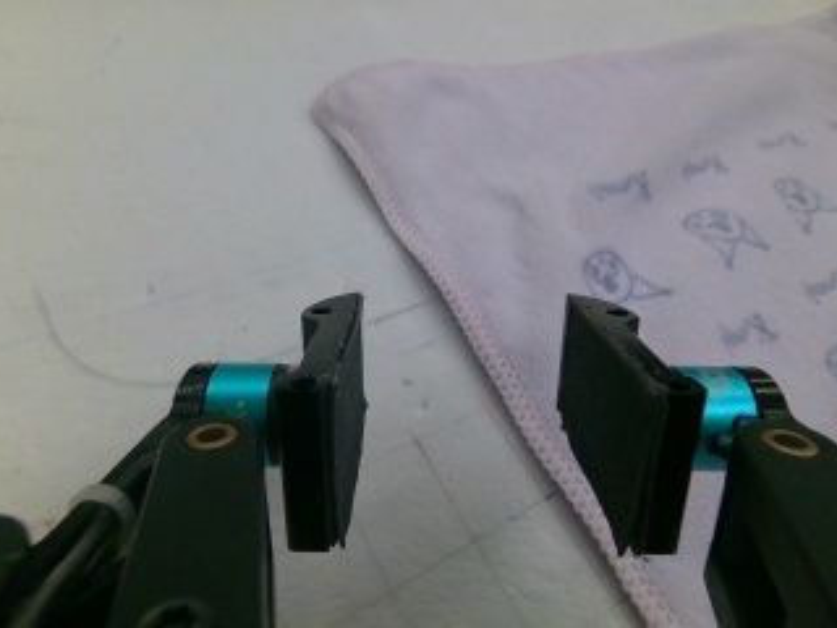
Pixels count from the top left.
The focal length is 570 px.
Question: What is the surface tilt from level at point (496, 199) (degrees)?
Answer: 8

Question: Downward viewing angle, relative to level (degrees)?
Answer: 51

